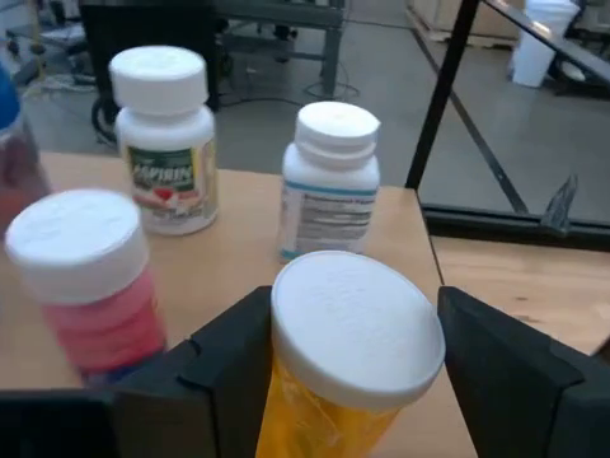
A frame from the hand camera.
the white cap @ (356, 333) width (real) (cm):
4.2
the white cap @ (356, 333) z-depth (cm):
9.4
